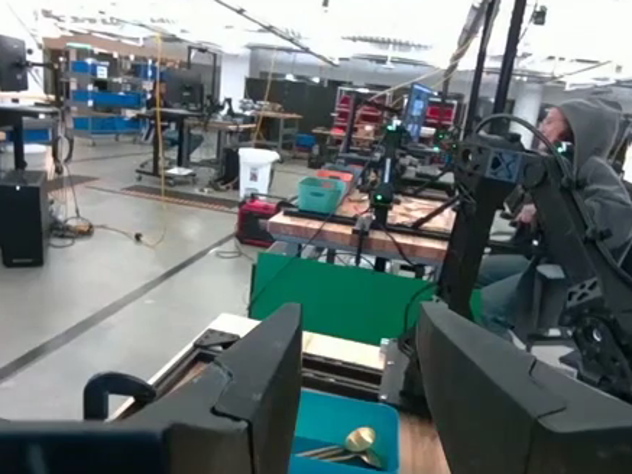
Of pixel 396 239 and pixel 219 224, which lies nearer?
pixel 396 239

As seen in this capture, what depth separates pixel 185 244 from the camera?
4129 millimetres

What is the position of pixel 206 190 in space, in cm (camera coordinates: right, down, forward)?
(-137.3, -58.5, 587.7)

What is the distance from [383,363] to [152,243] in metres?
3.640

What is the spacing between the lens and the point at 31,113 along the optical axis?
3.804 m

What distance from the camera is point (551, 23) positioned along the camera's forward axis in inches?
181.70

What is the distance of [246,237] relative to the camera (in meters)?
4.295

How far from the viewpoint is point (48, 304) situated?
2.802 metres

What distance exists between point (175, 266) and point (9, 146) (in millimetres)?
1799

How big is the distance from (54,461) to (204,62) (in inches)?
234.97

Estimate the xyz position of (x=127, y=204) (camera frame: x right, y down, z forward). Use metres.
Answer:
(-2.075, -0.357, 5.182)

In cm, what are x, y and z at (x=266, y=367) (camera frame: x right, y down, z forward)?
(-0.8, 2.0, 7.2)

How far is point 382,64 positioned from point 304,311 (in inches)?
160.59

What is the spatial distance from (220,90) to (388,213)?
4331 millimetres

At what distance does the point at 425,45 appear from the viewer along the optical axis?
4986 mm

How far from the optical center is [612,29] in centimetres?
450.3

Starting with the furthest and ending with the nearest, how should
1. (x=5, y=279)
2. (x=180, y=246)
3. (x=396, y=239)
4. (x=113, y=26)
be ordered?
(x=113, y=26), (x=180, y=246), (x=5, y=279), (x=396, y=239)

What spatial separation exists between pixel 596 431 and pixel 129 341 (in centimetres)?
272.0

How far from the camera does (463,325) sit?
90 millimetres

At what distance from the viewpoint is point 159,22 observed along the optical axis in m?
5.385

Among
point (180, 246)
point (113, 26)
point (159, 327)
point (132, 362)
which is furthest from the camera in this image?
point (113, 26)

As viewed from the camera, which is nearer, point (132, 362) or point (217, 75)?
point (132, 362)
